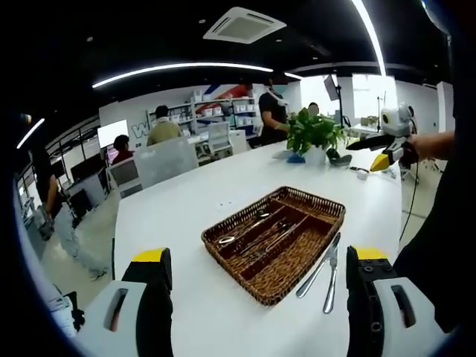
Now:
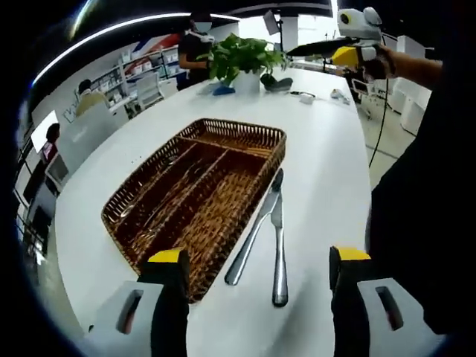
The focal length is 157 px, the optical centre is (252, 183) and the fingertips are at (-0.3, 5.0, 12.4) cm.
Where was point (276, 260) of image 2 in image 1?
[330, 287]
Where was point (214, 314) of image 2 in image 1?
[285, 312]
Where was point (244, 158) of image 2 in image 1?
[317, 222]
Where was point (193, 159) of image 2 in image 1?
[280, 216]
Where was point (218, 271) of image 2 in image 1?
[293, 288]
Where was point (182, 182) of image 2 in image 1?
[271, 231]
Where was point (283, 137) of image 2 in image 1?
[344, 211]
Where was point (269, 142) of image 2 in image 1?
[333, 212]
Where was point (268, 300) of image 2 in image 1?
[320, 309]
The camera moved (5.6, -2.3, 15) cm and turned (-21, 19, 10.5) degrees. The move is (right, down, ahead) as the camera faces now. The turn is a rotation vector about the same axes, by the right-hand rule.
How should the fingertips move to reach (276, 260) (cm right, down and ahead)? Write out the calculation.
Match in image 1: (330, 287)
Lens distortion: too large to triangulate
Depth by eye ≈ 18.8 cm
Right of the camera ≈ 3.2 cm
Down from the camera ≈ 10.3 cm
Offset = (right, down, depth) - fingertips = (3.2, 10.3, 18.8) - (-0.3, 5.0, 12.4) = (3.5, 5.3, 6.4) cm
Between the fingers? no
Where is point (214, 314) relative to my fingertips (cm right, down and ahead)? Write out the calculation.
Match in image 1: (285, 312)
Lens distortion: noticeable, but triangulation still works here
Corrected for the turn = (285, 312) rotated by (21, -19, -10.5) degrees = (245, 231)
Shift in y = 231 - 314 = -83 px
Pixels from centre = 231 - 183 = 48 px
Depth = (focal length * move down - pixels from centre * move ahead) / shift = (157 * (-2.3) - 48 * 15) / (-83) = (-361.1 - 720) / (-83) = -1081.1 / (-83) = 13.0 cm
Right of the camera ≈ -4.4 cm
Down from the camera ≈ 15.2 cm
Offset = (right, down, depth) - fingertips = (-4.4, 15.2, 13.0) - (-0.3, 5.0, 12.4) = (-4.1, 10.2, 0.6) cm
Between the fingers? no
